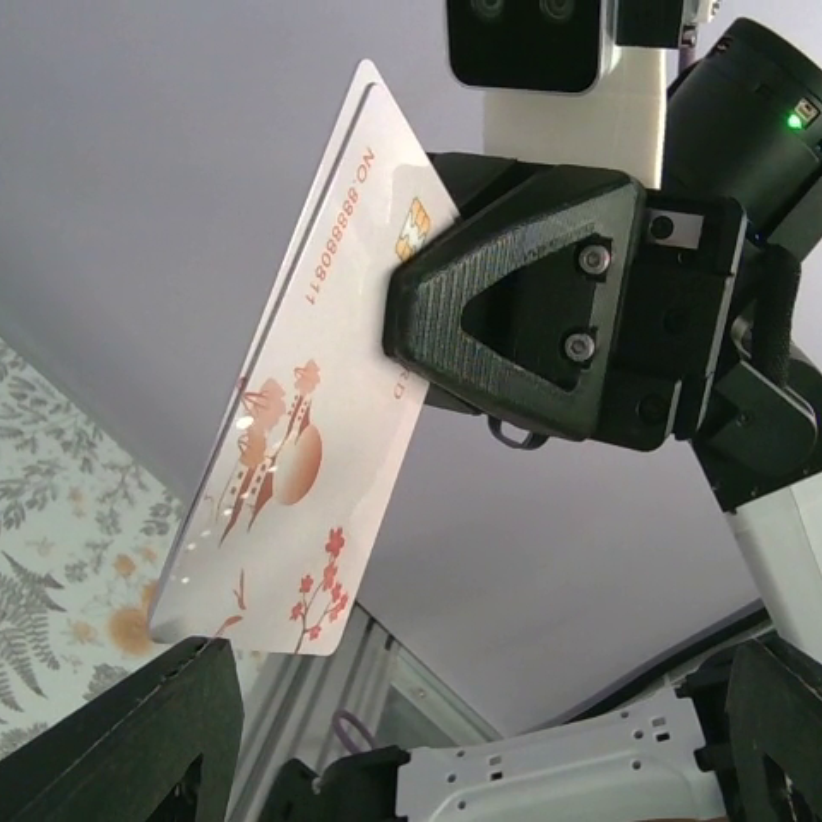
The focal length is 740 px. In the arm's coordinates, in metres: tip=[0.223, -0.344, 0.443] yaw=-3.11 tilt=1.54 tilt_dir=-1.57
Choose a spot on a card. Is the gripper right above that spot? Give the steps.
Card: pixel (286, 512)
Going straight down, the gripper lands: left of the image
Error right in the image ~ -0.027 m (as if seen from straight overhead; perspective puts the point's pixel right of the landing spot)
Error up in the image ~ 0.023 m
Image right, in the arm's axes = (cos(yaw), sin(yaw)) = (cos(-3.11), sin(-3.11)) = (-1.000, -0.032)
Image up, in the arm's axes = (-sin(yaw), cos(yaw)) = (0.032, -1.000)
Move = error right * image right + error up * image up = -0.027 * (-1.000, -0.032) + 0.023 * (0.032, -1.000) = (0.028, -0.022) m
New position = tip + move = (0.223, -0.344) + (0.028, -0.022) = (0.251, -0.366) m
Length of the move = sqrt(0.028**2 + (-0.022)**2) = 0.036 m
Lined up (within 0.02 m)? 0.036 >= 0.02, so no
